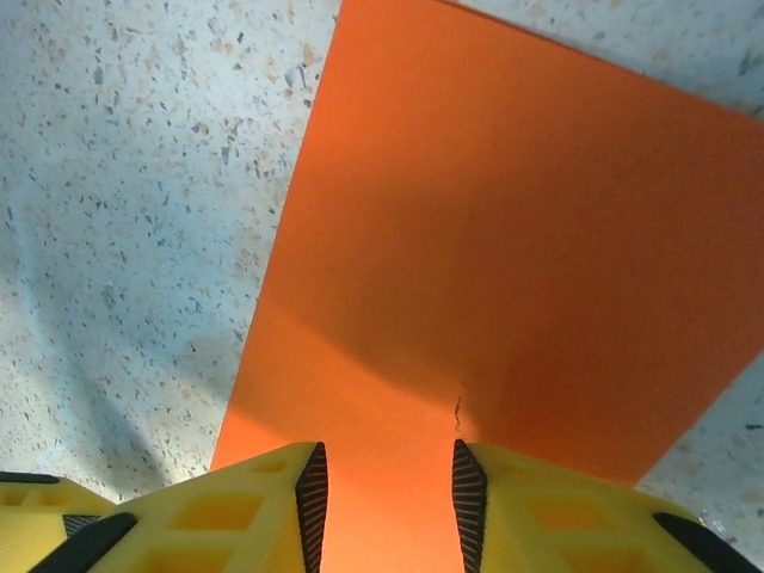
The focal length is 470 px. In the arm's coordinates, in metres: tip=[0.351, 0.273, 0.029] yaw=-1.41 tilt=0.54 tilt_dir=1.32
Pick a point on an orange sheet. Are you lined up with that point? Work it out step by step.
Orange sheet: pixel (521, 239)
Going straight down, the gripper lands at: (428, 422)
Gap right in the picture ≈ 0.019 m
Gap up in the picture ≈ 0.043 m
Picture right, in the arm's axes = (cos(yaw), sin(yaw)) = (cos(-1.41), sin(-1.41)) = (0.160, -0.987)
Picture up, in the arm's axes = (-sin(yaw), cos(yaw)) = (0.987, 0.160)
Move = gap right × picture right + gap up × picture up = 0.019 × (0.160, -0.987) + 0.043 × (0.987, 0.160) = (0.045, -0.012) m
New position = tip + move = (0.351, 0.273) + (0.045, -0.012) = (0.396, 0.261) m
Length of the move = √(0.045² + (-0.012)²) = 0.047 m
Lined up (within 0.02 m)? 0.047 ≥ 0.02, so no
